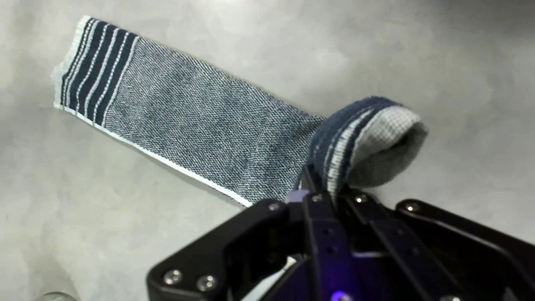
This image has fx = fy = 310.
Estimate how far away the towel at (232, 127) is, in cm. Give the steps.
Actual size ~ 15.2 cm
Opposite edges: (215, 189), (245, 81)
Size in pixels = sqrt((245 - 215)**2 + (189 - 81)**2) = 112 px
Depth = focal length * actual size / size in pixels = 310 * 15.2 / 112 = 42.1 cm
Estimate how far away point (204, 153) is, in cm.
42.5
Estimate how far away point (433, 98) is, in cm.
36.6
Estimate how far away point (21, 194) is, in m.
0.505
